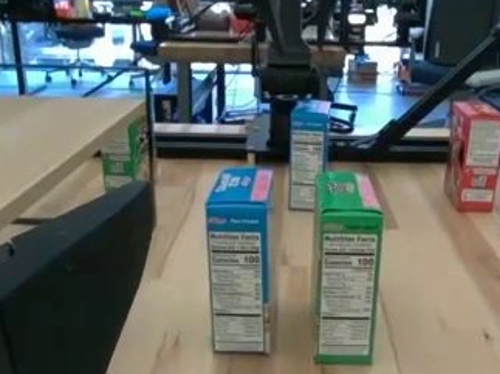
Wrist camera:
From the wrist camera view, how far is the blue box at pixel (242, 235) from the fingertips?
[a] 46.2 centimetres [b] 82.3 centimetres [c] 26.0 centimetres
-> c
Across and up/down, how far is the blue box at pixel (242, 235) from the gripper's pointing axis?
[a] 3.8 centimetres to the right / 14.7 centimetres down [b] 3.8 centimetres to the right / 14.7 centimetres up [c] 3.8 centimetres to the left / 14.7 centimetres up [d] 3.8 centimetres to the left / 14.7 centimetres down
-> d
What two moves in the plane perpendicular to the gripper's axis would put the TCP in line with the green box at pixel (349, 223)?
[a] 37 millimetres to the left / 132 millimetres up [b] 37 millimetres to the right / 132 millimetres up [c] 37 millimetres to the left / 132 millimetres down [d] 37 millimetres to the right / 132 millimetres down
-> d
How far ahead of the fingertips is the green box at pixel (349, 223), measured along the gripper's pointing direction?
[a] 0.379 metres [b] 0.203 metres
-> b
